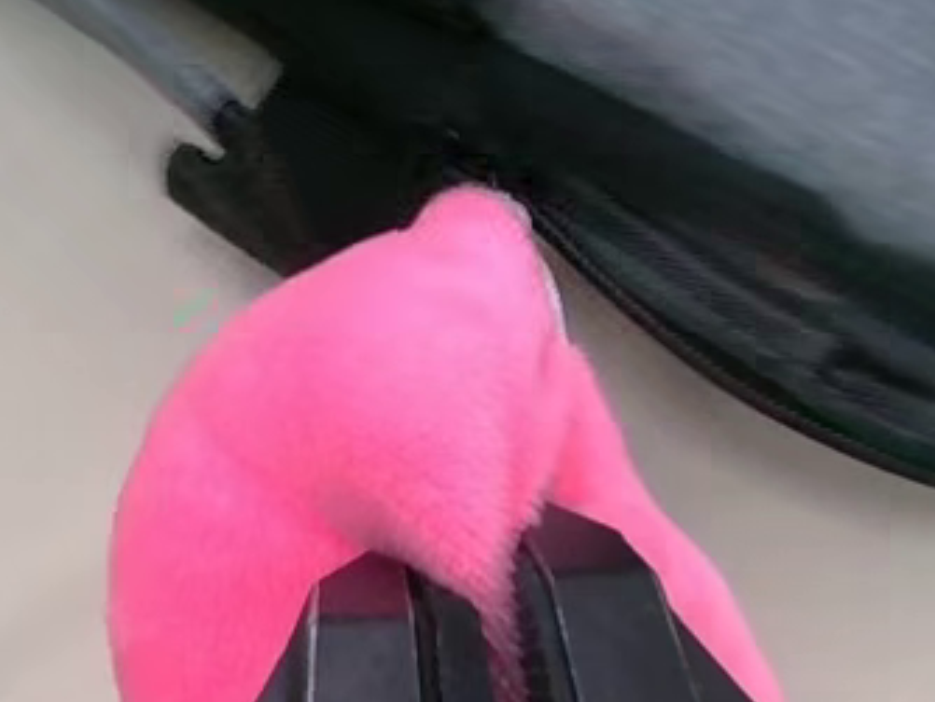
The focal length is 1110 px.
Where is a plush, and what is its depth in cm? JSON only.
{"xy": [382, 471], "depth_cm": 8.4}
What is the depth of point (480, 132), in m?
0.15
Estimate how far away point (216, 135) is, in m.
0.17
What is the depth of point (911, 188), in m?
0.14
